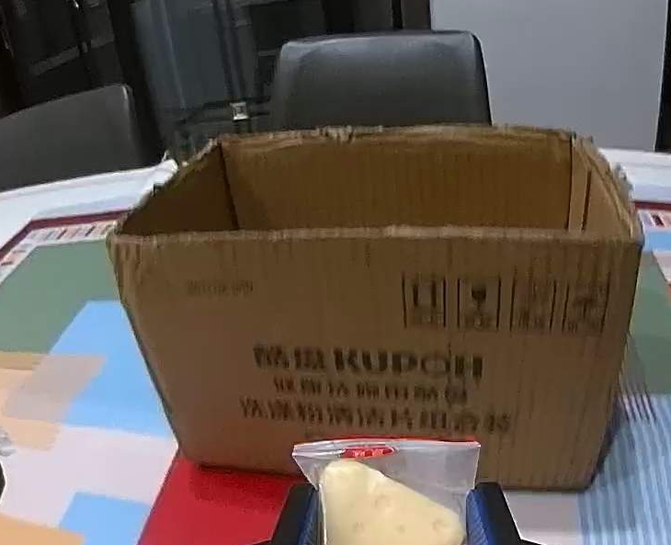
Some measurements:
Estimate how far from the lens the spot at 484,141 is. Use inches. ~12.7 inches.
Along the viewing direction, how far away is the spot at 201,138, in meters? ~1.737 meters.
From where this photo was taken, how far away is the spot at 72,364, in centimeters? ~42.5 centimeters.
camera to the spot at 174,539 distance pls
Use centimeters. ~27.8 centimeters.
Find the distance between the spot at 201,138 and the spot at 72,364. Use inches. ~55.9 inches.
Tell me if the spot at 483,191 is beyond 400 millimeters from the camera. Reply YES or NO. NO.
